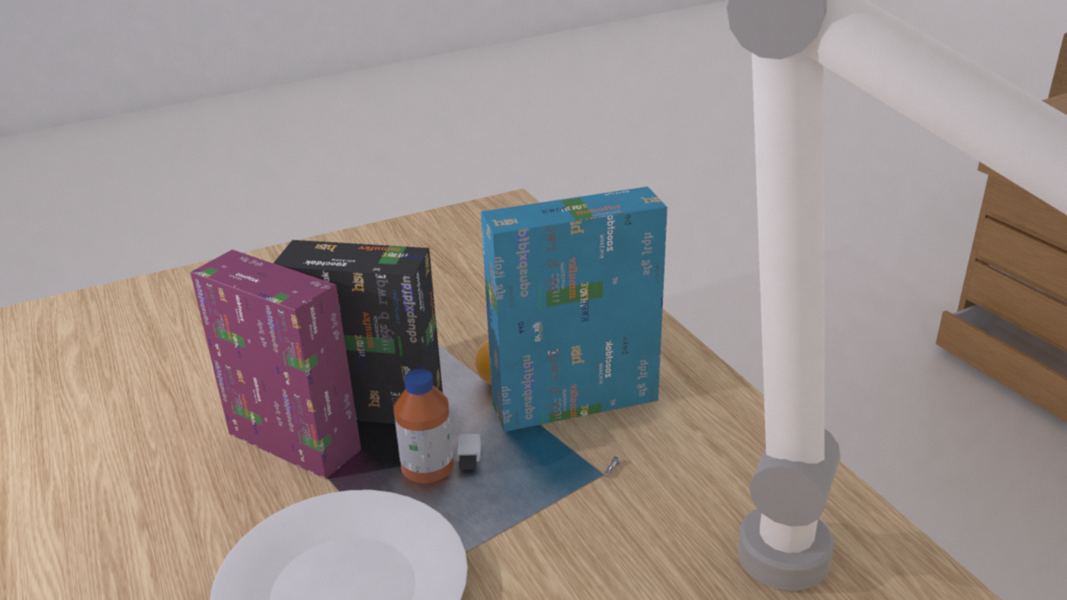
Set the gripper width for the box at (574, 304): how wide is it?
(A) 14.1cm
(B) 20.4cm
(C) 9.7cm
Answer: B
How far should the jaws open to grab the bottle at (424, 429)?
(A) 10.2cm
(B) 5.8cm
Answer: B
What depth would a depth sensor at the camera report for the bottle at (424, 429)?
(A) 29.6cm
(B) 106.0cm
(C) 56.0cm
Answer: B
